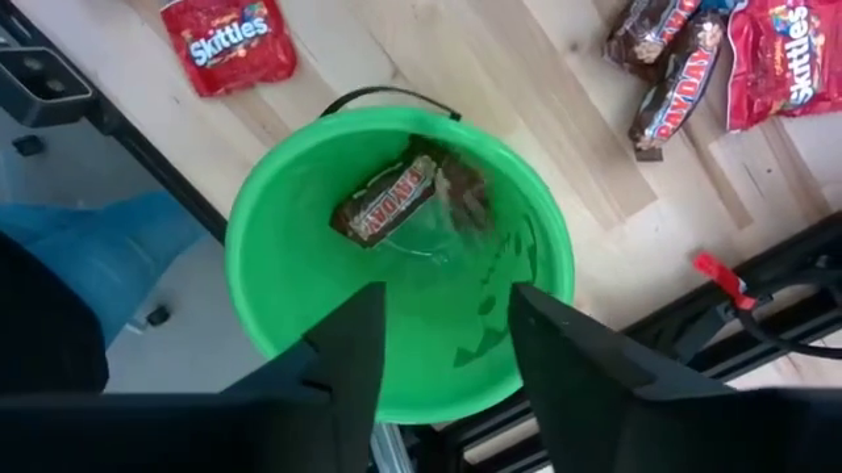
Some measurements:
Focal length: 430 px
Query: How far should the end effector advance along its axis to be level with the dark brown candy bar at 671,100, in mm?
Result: ~178 millimetres
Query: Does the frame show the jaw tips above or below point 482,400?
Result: above
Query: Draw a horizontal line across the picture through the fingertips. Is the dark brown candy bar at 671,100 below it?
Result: no
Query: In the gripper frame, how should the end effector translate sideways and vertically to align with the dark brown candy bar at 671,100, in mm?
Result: right by 145 millimetres and up by 40 millimetres
